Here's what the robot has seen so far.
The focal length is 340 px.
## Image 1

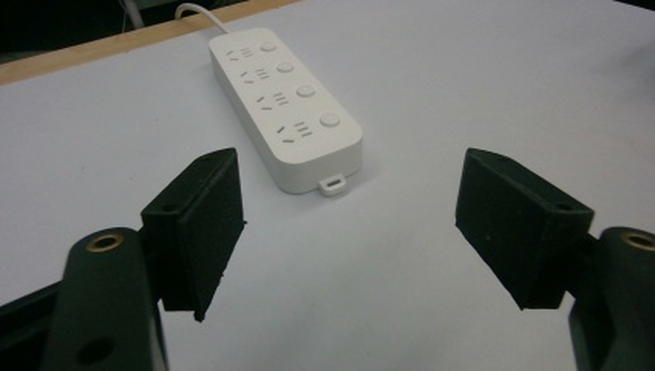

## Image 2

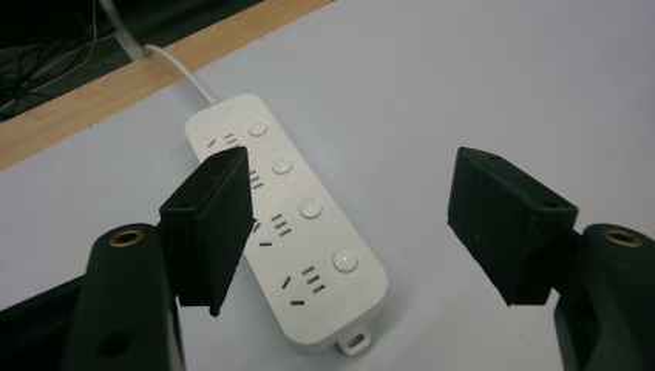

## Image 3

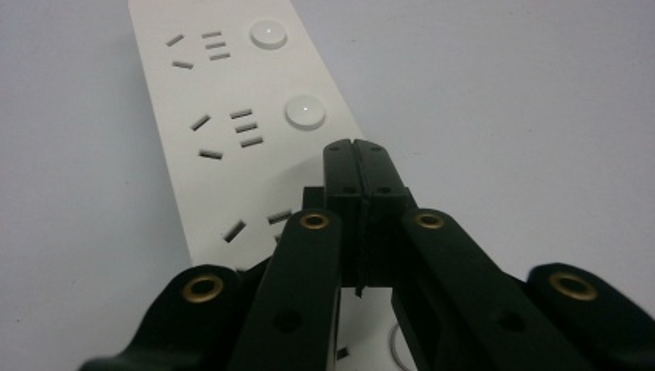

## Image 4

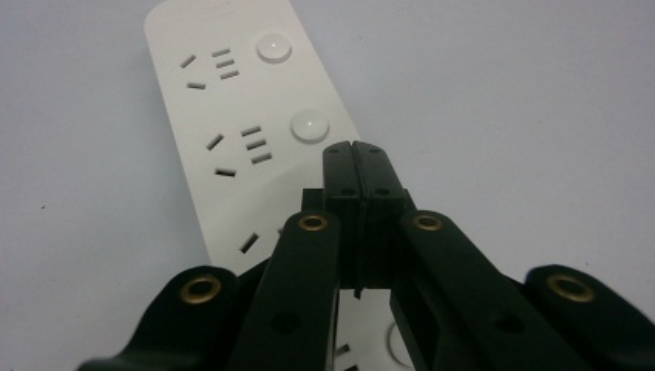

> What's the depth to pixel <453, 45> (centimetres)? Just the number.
19.3
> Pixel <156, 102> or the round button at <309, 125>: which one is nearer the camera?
round button at <309, 125>
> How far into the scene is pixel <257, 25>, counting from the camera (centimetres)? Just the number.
15.0
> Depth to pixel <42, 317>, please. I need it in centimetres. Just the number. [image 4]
13.1
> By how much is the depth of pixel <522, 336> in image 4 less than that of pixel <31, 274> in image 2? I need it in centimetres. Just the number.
19.1
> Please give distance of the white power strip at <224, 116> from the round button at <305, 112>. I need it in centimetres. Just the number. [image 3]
2.8
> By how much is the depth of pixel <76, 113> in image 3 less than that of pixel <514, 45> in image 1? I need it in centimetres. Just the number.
24.9
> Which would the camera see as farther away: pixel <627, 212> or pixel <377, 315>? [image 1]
pixel <627, 212>
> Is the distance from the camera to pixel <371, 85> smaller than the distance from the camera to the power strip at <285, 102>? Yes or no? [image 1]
No
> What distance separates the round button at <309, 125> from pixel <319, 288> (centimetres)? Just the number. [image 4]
8.2
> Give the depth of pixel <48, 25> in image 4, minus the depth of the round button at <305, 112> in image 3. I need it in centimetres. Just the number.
6.9
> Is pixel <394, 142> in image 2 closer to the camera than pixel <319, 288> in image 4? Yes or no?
No
